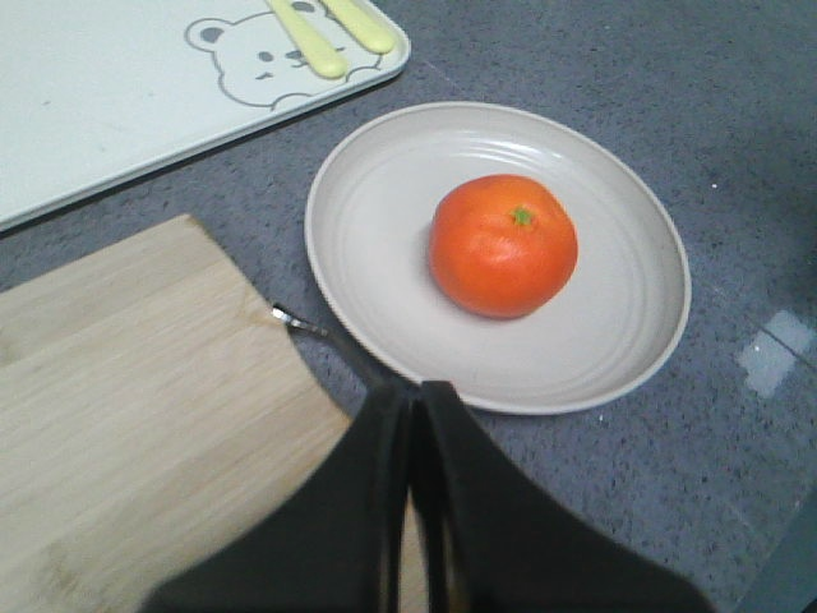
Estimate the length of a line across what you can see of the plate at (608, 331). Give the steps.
True span ~ 19.4 cm
Opposite edges: (314, 182), (682, 332)
Span in pixels = sqrt((682 - 314)**2 + (332 - 182)**2) = 397 px
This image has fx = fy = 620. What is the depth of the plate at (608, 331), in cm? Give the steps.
Distance from the camera = focal length * true span / span in pixels = 620 * 19.4 / 397 = 30.3 cm
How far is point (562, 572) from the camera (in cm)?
6.2
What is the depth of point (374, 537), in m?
0.069
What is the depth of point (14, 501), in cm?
22.5
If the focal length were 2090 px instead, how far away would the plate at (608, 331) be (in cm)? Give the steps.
Distance from the camera = focal length * true span / span in pixels = 2090 * 19.4 / 397 = 102.1 cm
